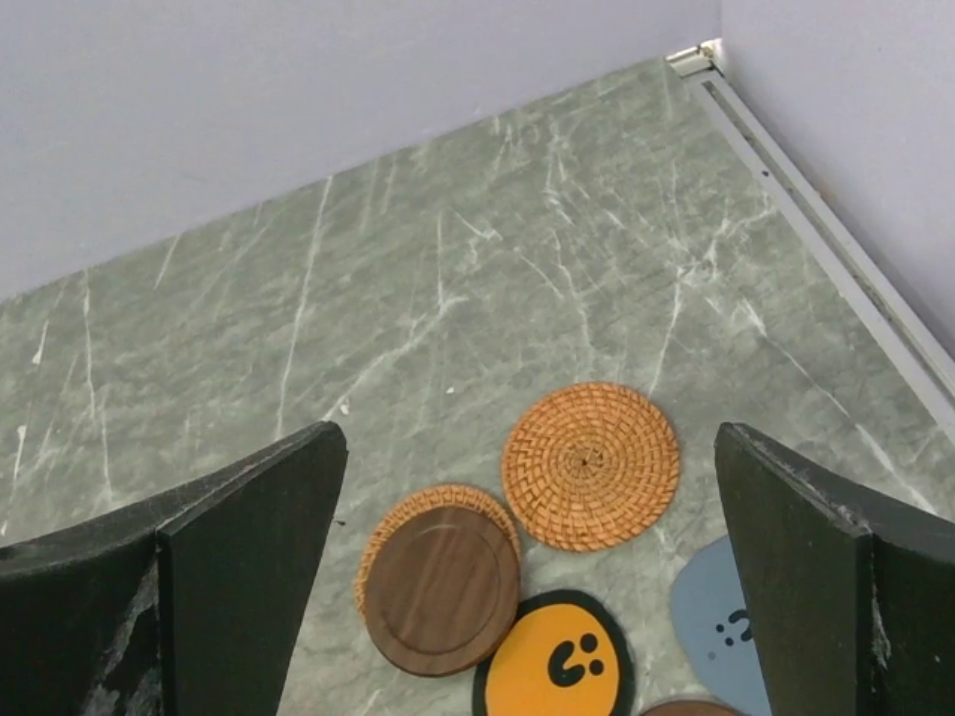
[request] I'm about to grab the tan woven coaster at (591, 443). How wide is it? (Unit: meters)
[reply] 0.11
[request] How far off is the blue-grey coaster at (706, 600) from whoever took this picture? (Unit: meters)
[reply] 0.34
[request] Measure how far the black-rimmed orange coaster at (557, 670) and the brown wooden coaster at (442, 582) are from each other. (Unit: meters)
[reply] 0.08
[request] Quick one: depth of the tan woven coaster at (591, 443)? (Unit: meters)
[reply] 0.39
